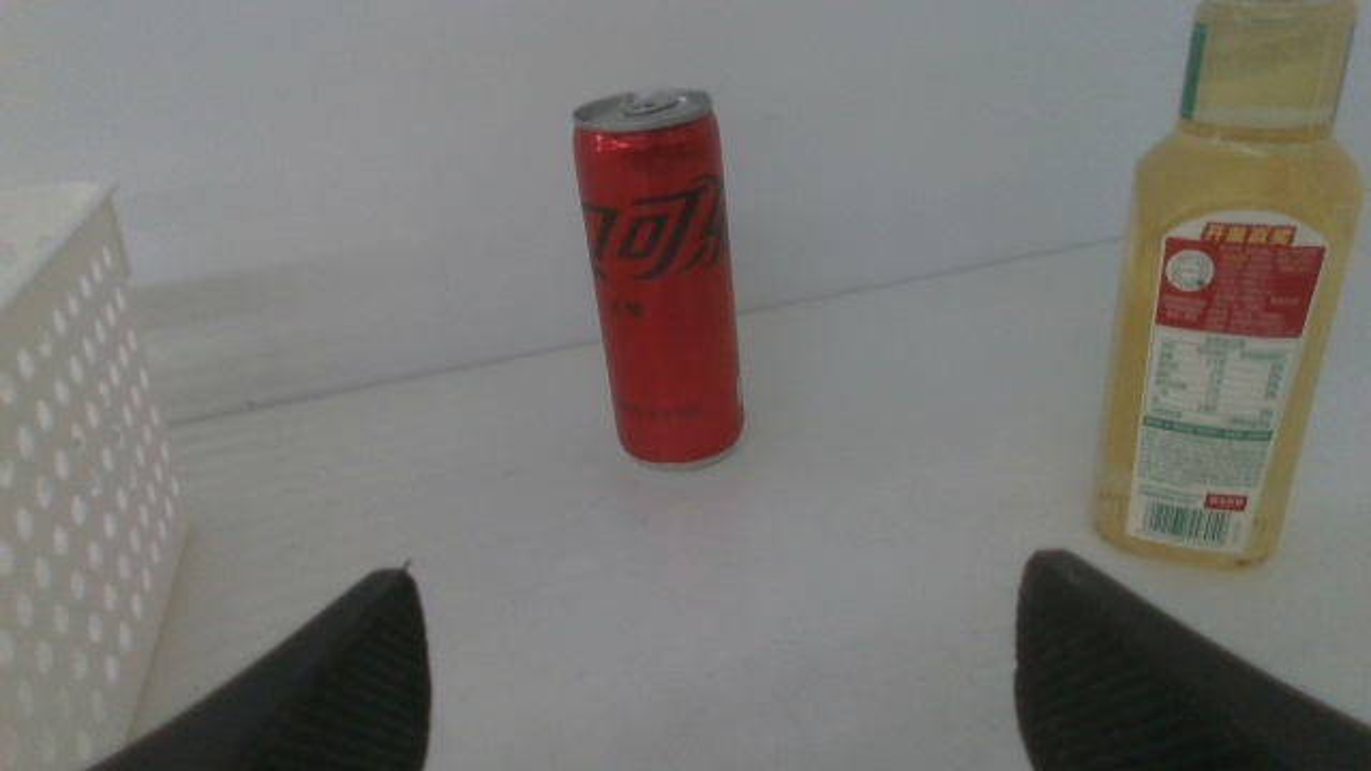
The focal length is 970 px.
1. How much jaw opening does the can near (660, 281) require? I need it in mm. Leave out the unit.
52
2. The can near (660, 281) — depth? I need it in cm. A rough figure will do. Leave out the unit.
36
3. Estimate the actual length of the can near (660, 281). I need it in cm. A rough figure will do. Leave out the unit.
15
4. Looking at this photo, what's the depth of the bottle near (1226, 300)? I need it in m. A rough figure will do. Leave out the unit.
0.29
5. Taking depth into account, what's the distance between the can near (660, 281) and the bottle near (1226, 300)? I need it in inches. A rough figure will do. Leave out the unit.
7
